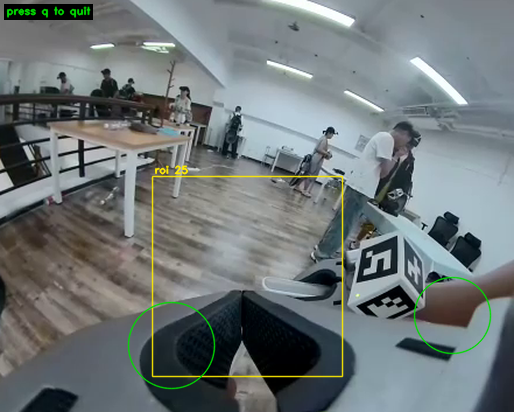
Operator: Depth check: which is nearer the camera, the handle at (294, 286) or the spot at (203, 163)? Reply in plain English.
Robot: Looking at the handle at (294, 286) and the spot at (203, 163), the camera sits closer to the handle at (294, 286).
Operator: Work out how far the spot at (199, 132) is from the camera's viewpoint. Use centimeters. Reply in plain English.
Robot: The camera sees the spot at (199, 132) at a depth of 531 cm.
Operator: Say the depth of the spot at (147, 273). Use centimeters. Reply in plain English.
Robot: In this image, the depth of the spot at (147, 273) is roughly 100 cm.
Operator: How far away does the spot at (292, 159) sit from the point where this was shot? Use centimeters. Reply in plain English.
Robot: The distance between the camera and the spot at (292, 159) comes out to 569 cm.
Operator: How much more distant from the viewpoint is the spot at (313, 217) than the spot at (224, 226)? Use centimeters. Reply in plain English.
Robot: The depth offset of the spot at (313, 217) relative to the spot at (224, 226) is 123 cm.
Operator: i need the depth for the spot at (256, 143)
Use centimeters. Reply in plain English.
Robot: Along the camera's viewing axis, the spot at (256, 143) is 557 cm out.
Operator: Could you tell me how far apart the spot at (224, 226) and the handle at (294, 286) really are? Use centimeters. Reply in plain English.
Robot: Taking depth into account, the spot at (224, 226) and the handle at (294, 286) are 166 cm apart.
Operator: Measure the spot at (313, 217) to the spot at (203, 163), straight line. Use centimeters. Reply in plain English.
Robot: In the real scene, the spot at (313, 217) and the spot at (203, 163) are separated by 263 cm, point to point.
